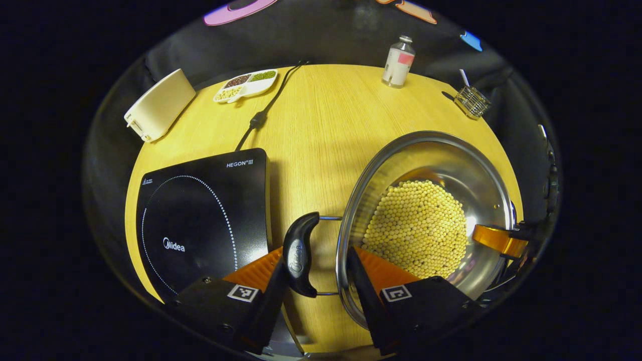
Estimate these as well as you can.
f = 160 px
Please tell me the depth of the counter at <326, 130> as seen from the camera. Roughly is fine. -> About 24 cm
Point <286, 201>: more than 14 cm from the lens or not? True or false? -> True
How far from the camera would you say the steel pot at <431, 215> is? Roughly is fine. -> About 16 cm
the camera and point <218, 103> less than 60 cm apart? True or false? -> True
Of the induction cooktop at <202, 220> and point <446, 234>, which is a longer way from the camera? -> Point <446, 234>
camera to point <400, 111> distance pls
Roughly is fine. -> About 27 cm
how much deeper in the frame is point <423, 210> than point <220, 252>
Roughly is fine. -> About 5 cm
